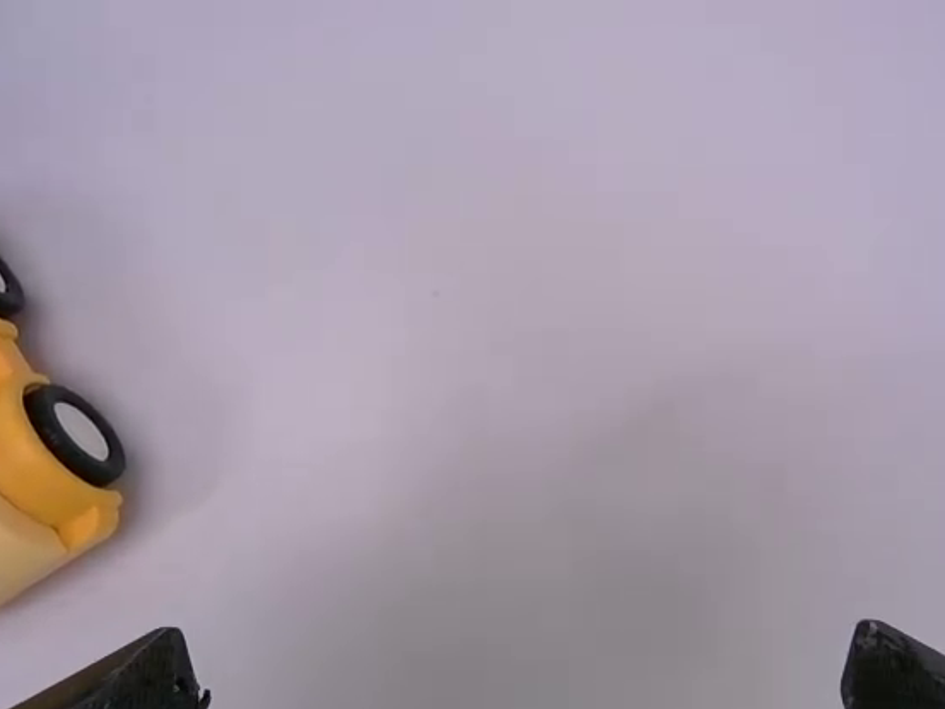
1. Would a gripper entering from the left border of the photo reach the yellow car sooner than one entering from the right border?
Yes.
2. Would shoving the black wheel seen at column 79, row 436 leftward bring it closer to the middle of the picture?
No.
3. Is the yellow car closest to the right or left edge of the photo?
Left.
